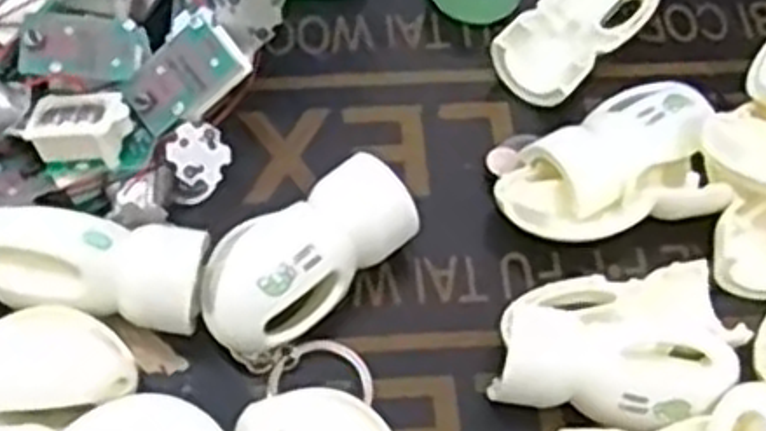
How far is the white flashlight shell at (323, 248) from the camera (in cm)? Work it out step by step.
Endpoints: (210, 335), (392, 171)
Real span ≈ 7.1 cm
Apparent span = √((392 - 210)² + (335 - 171)²) = 245 px
Focal length ≈ 1080 px
Depth = focal length · real span / apparent span = 1080 · 7.1 / 245 = 31.3 cm
